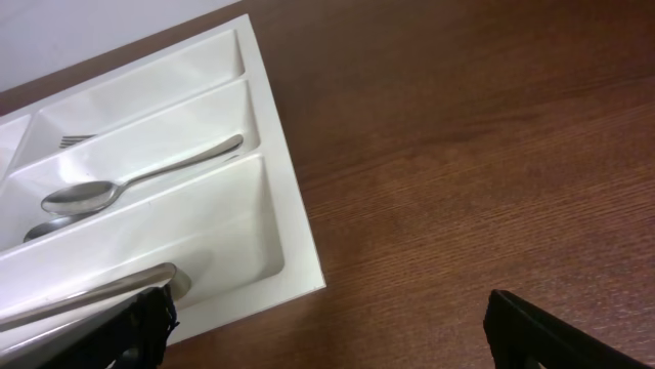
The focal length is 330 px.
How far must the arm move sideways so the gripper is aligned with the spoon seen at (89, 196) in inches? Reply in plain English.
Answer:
Roughly 8.7 inches to the left.
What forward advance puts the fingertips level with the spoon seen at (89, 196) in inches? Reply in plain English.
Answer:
The spoon seen at (89, 196): 7.9 inches.
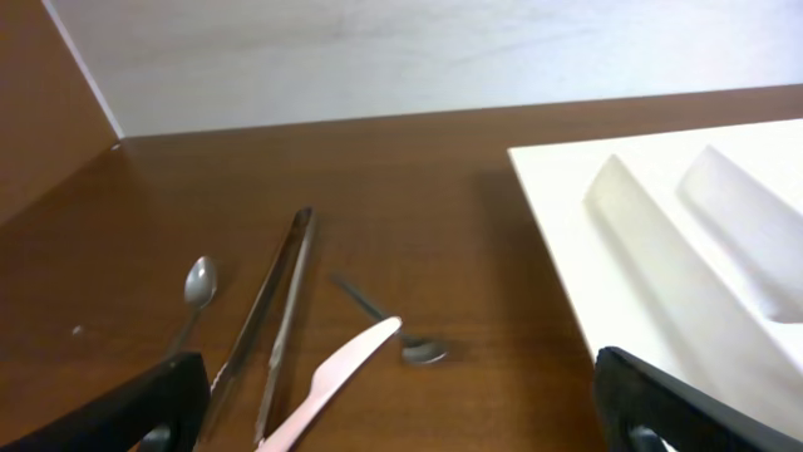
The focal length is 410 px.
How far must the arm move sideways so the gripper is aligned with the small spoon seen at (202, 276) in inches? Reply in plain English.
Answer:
Roughly 6.7 inches to the left.
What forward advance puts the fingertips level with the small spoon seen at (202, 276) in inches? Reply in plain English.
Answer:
The small spoon seen at (202, 276): 8.6 inches.
